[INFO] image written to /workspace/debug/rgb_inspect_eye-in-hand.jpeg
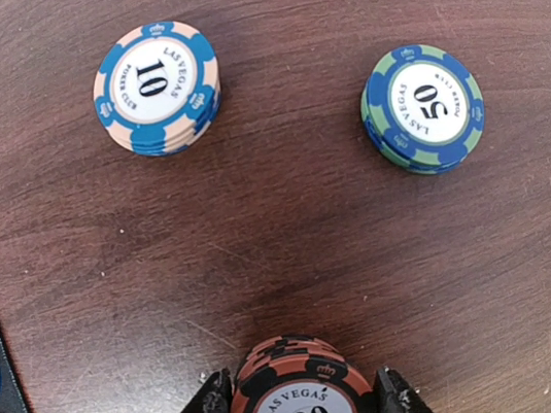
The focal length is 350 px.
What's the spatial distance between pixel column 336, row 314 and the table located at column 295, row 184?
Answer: 43 mm
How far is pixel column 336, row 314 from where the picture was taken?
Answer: 107 mm
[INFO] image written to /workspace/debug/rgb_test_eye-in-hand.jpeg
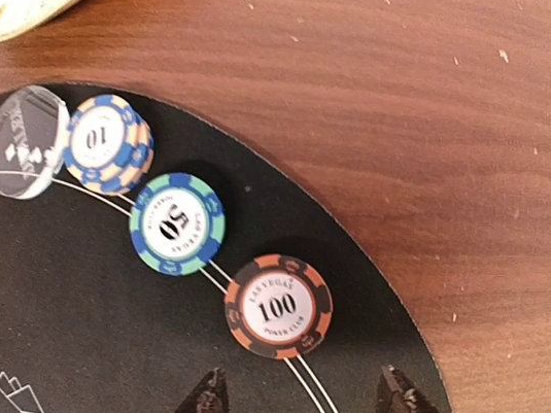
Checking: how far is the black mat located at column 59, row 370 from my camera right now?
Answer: 138 mm
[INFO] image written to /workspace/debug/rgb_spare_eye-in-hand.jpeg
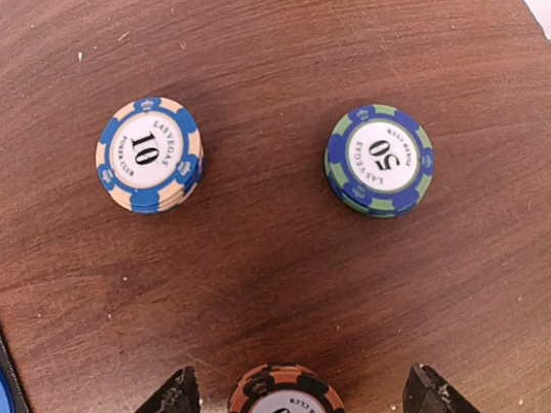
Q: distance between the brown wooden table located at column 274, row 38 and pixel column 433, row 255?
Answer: 113 mm
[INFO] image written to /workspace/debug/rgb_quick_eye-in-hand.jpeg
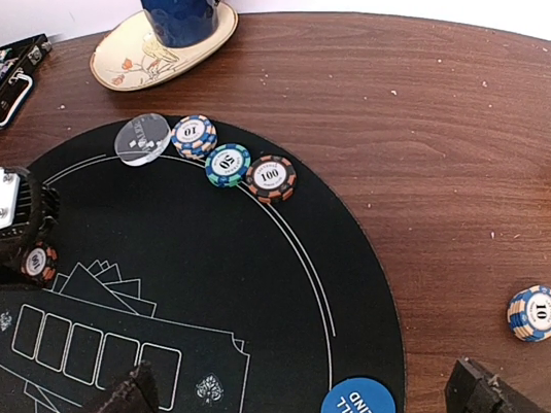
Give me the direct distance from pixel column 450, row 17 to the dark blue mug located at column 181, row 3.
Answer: 348 mm
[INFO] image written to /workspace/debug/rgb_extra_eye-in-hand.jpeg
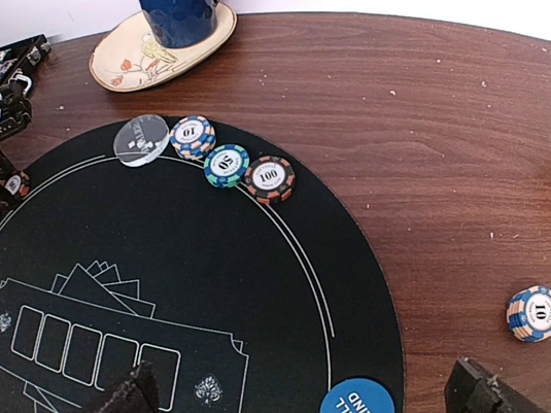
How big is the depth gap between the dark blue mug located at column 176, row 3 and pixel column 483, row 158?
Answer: 51 mm
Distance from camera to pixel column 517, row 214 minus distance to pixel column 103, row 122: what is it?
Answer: -115 mm
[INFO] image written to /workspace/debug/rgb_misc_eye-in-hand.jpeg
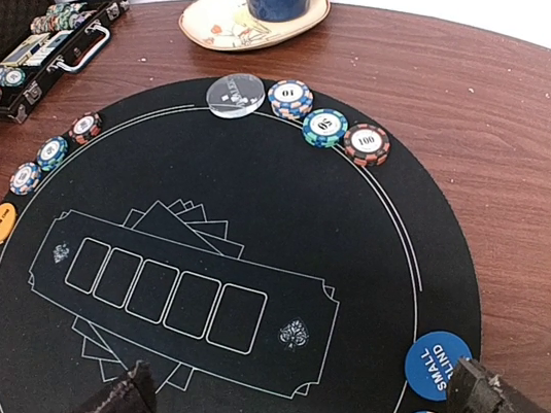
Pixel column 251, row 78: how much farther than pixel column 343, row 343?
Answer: 134 mm
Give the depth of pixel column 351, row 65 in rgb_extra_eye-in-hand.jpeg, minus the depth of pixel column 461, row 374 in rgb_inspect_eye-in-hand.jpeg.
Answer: 251 mm
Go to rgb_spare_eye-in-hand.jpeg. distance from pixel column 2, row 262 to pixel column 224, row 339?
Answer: 109 mm
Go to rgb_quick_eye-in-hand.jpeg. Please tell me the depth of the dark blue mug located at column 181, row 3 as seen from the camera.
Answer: 335 mm
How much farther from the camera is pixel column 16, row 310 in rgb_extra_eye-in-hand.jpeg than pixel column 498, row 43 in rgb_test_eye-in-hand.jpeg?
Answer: 114 mm
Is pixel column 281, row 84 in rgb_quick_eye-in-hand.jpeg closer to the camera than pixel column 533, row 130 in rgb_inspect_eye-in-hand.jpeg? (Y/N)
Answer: N
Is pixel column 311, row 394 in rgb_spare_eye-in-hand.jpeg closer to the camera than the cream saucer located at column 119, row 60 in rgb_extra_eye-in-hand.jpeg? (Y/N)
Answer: Y
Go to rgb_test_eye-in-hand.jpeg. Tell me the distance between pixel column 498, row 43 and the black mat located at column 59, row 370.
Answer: 285 mm
